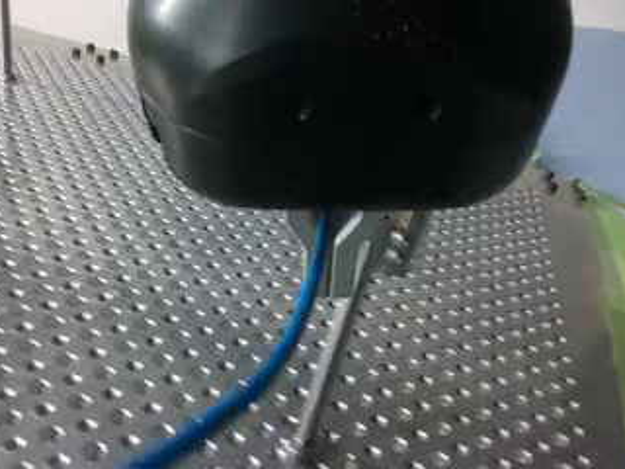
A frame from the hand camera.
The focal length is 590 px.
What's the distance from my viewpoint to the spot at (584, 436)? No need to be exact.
Around 309mm.
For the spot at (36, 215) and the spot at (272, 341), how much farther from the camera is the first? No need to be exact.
Around 54mm.
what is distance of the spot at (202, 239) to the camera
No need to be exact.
Around 393mm.
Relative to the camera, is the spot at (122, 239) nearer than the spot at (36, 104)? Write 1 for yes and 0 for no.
1
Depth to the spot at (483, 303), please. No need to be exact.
Around 398mm.
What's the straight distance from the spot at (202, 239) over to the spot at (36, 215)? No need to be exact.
Around 106mm.
